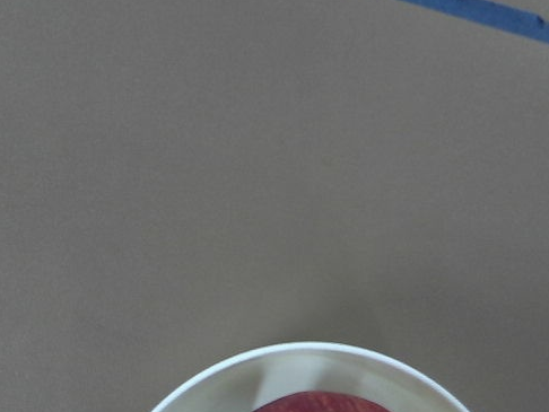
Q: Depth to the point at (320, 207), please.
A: ~7.6 inches
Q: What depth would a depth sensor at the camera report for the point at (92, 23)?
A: ~7.8 inches
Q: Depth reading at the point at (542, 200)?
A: ~7.6 inches
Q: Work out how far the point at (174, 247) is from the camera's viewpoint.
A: ~7.6 inches
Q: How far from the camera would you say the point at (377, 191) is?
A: ~7.6 inches
